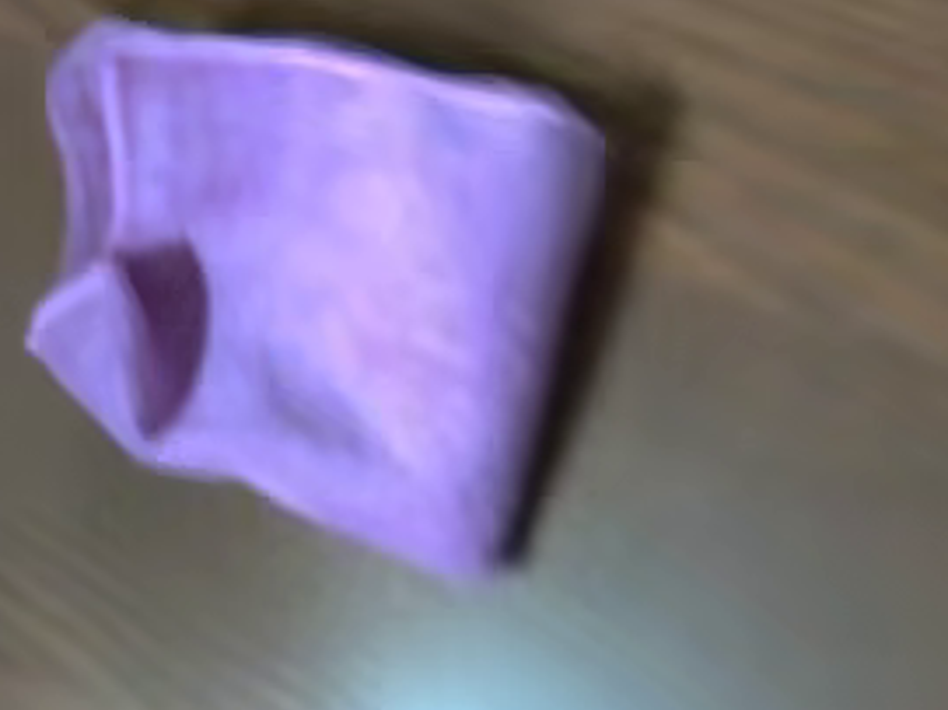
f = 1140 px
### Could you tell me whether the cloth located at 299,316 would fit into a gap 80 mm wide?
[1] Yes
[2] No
2

